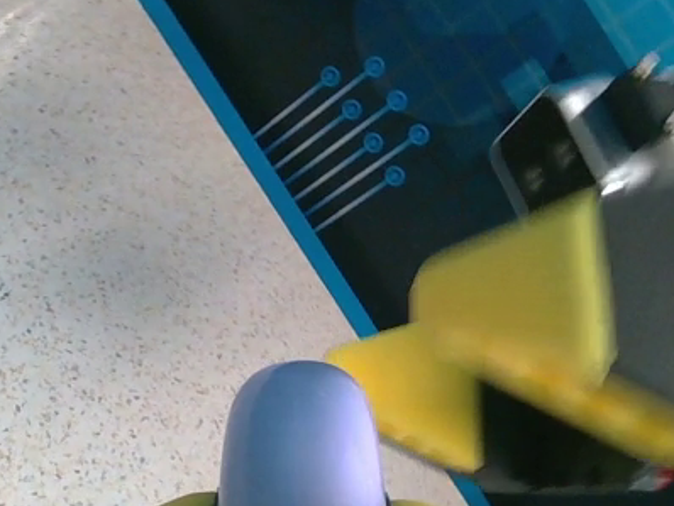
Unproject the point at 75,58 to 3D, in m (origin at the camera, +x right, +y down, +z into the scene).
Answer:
(-0.183, -0.136, 0.458)

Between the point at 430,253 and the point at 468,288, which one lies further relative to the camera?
the point at 430,253

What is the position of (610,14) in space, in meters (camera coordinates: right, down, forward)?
(0.215, -0.187, 0.542)

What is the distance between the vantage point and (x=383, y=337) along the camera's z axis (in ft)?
0.742

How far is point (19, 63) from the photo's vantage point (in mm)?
404

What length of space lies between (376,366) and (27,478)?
156 millimetres

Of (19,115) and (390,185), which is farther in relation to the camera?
(390,185)

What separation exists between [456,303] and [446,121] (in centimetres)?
48.3

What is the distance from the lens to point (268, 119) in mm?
653

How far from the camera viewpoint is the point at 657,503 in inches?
23.39

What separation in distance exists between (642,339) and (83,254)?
12.09 inches

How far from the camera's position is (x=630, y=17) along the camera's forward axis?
1.767ft

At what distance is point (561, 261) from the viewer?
12.9cm

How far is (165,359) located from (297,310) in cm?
17.0

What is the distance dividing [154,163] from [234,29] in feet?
0.775

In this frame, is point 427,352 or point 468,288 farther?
point 427,352

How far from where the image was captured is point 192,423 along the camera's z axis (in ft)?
1.167

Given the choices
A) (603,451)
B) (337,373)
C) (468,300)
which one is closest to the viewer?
(337,373)

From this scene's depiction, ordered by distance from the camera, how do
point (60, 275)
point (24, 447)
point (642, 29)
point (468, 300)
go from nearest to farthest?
point (468, 300)
point (24, 447)
point (60, 275)
point (642, 29)

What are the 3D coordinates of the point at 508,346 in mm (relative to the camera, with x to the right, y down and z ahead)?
(33, 18, 129)

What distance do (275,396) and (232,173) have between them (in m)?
0.495

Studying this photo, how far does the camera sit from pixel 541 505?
0.630 meters

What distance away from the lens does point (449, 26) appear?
1.913 feet
